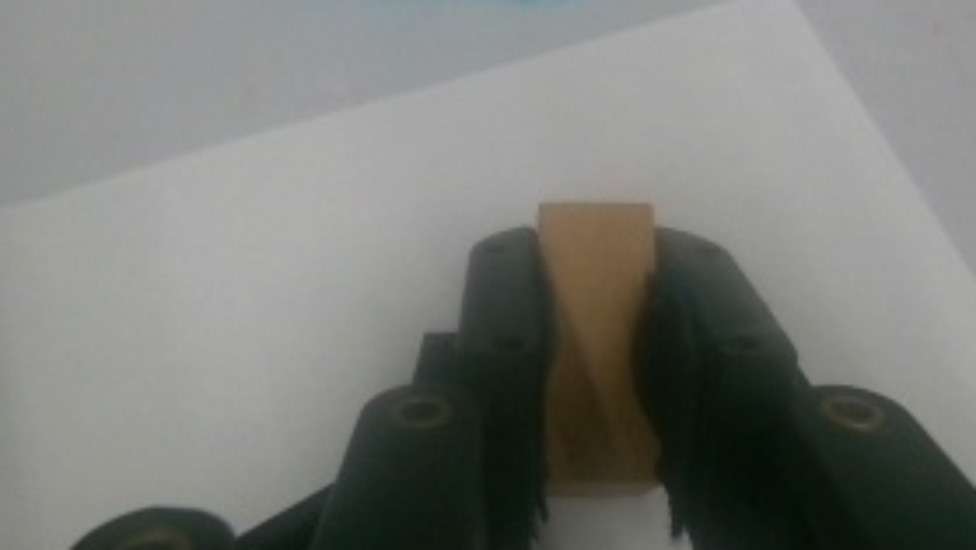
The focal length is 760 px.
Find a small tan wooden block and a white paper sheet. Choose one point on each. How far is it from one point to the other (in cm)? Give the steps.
Small tan wooden block: pixel (596, 236), depth ≈ 10.0 cm
White paper sheet: pixel (218, 289), depth ≈ 11.8 cm
Gap in the image plane ≈ 5.8 cm
Depth gap = 11.8 − 10.0 = 1.8 cm
Straight-line distance = √(gap in the image plane² + depth gap²) = √(5.8² + 1.8²) = 6.1 cm
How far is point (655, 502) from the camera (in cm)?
9.8
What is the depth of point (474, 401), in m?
0.08
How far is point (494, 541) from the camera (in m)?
0.08
